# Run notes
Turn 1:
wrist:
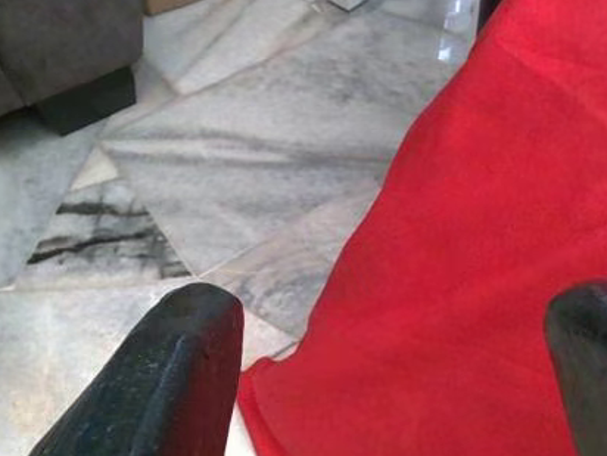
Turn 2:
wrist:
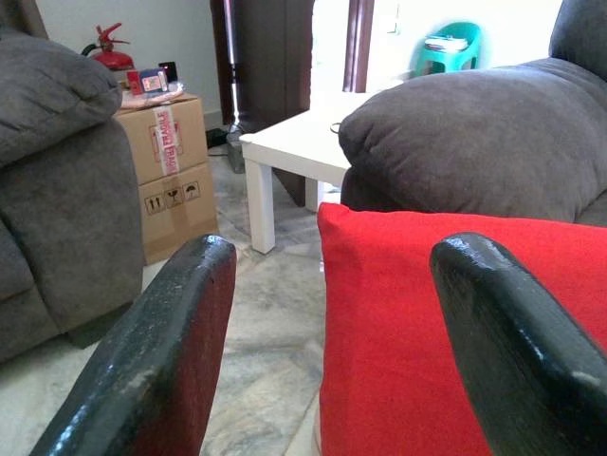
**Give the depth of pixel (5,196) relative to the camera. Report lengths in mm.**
570

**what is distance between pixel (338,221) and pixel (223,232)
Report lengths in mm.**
869

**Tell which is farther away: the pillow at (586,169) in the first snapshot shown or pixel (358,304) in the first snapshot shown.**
pixel (358,304) in the first snapshot shown

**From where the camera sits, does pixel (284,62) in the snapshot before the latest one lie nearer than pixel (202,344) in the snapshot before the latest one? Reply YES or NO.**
NO

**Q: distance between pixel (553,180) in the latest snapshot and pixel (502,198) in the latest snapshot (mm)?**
88

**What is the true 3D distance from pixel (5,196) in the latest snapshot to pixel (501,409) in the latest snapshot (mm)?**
703

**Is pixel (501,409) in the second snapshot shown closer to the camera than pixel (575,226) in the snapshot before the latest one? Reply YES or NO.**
YES

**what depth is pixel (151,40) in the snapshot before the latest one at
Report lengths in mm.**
949

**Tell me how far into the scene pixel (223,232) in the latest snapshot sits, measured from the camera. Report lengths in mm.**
1142

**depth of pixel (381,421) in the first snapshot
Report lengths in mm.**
399

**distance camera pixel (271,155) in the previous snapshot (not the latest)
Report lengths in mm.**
811

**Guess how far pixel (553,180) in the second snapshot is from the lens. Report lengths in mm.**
400

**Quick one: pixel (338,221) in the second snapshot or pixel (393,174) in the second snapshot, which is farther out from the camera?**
pixel (393,174) in the second snapshot

